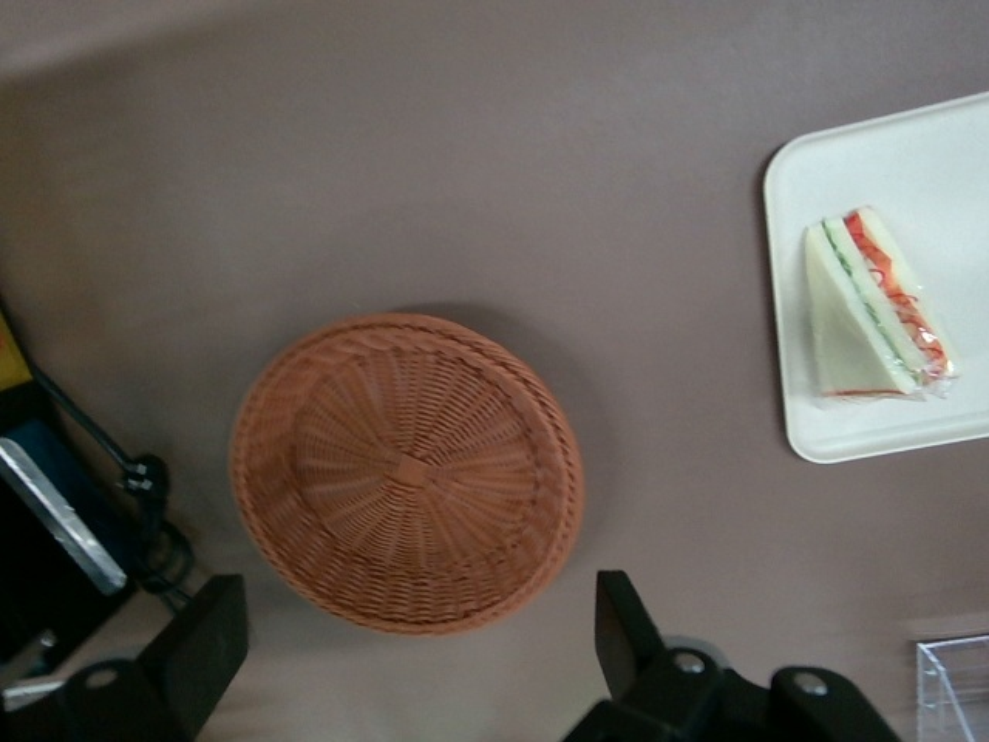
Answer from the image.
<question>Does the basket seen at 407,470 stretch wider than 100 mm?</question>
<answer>yes</answer>
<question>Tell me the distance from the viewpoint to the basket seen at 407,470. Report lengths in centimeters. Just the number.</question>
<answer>52.8</answer>
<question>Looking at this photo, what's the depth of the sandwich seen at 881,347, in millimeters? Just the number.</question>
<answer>403</answer>
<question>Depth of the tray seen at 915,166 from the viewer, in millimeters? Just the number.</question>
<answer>439</answer>
